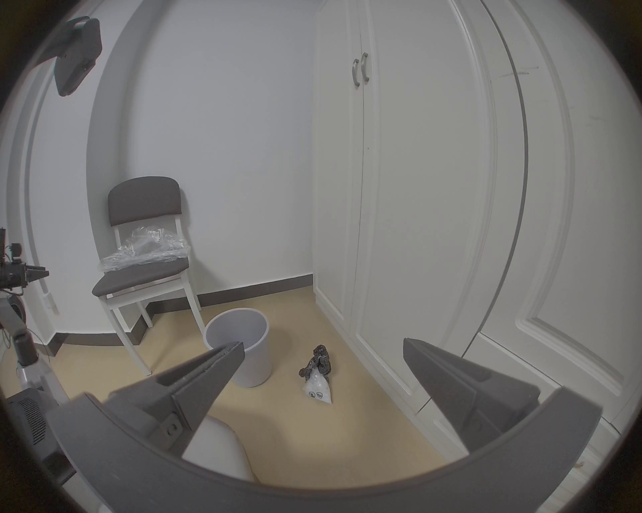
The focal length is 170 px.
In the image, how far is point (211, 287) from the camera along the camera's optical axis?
3.155ft

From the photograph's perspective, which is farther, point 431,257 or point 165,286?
point 165,286

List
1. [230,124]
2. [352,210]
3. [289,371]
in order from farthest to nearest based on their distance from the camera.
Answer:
1. [230,124]
2. [289,371]
3. [352,210]

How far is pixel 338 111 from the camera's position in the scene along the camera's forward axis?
0.511 metres

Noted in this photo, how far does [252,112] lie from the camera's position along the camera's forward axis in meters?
0.727

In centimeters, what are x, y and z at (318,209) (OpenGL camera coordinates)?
(-1.1, 22.2, -79.4)

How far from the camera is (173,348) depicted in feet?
2.043

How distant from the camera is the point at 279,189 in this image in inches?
37.51

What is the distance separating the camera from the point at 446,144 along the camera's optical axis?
0.787 ft

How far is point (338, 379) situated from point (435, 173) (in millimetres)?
731

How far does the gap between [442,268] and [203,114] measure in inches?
46.85

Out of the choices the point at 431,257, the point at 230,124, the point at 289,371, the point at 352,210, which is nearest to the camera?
the point at 431,257

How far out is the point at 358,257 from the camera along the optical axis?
564mm

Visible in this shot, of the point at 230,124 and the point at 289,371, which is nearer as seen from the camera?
the point at 289,371

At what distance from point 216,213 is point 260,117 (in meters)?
0.585

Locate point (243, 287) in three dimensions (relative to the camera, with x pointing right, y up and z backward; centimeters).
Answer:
(-49.8, -19.7, -105.2)

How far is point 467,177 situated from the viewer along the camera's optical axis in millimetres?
225

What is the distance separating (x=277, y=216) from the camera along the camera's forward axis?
1.001 metres

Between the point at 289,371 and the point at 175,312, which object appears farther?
the point at 175,312

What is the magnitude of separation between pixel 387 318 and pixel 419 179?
379mm

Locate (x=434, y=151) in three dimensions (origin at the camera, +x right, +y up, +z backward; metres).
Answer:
(0.221, 0.206, -0.266)

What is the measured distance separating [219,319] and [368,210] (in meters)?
0.640

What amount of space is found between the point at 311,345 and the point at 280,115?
1227 millimetres
